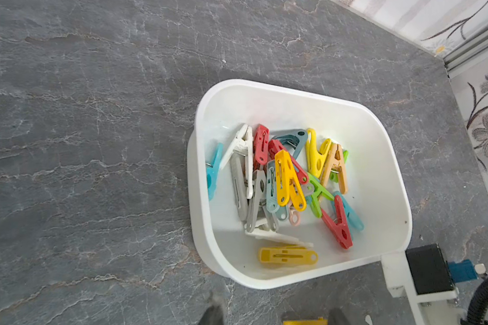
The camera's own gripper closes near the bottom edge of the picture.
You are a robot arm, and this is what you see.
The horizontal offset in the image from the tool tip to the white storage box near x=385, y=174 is 13.5cm right.
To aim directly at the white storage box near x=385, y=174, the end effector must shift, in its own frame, down.
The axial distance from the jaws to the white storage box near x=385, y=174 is 24.1cm.
